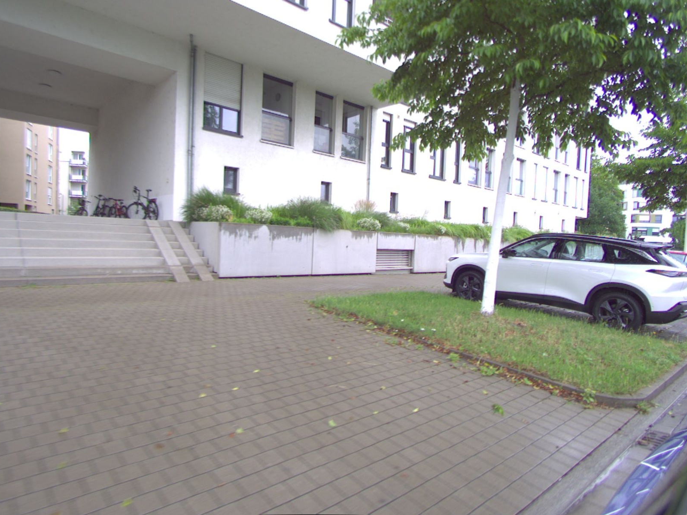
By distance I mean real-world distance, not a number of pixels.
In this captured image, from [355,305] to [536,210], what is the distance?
84.4ft

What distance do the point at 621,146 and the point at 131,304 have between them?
8.00 metres

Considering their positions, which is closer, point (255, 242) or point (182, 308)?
point (182, 308)

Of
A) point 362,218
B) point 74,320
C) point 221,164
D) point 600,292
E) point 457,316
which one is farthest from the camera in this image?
point 362,218

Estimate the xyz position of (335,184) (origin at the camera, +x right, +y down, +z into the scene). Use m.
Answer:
(-0.31, -2.76, 16.66)

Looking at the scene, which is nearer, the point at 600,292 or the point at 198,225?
the point at 600,292

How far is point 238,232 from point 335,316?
459 centimetres

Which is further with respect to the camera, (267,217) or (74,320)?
(267,217)

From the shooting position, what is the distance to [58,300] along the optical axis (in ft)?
21.0

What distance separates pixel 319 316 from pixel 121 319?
2.86 meters

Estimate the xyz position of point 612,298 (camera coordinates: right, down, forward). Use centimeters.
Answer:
(472, 70, 792)

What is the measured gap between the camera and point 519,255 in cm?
910

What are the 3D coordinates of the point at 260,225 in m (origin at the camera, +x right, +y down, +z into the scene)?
(-2.14, -0.80, 10.82)

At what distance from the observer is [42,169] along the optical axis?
175ft

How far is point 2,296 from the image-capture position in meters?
6.42

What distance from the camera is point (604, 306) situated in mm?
8053

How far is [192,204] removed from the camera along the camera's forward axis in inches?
438

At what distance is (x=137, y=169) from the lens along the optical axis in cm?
1453

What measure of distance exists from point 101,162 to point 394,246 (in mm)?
13426

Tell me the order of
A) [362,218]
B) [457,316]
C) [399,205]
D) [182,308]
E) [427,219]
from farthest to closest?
1. [399,205]
2. [427,219]
3. [362,218]
4. [457,316]
5. [182,308]

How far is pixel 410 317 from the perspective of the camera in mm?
6918

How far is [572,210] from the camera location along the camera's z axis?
111 feet

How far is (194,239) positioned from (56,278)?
376 centimetres
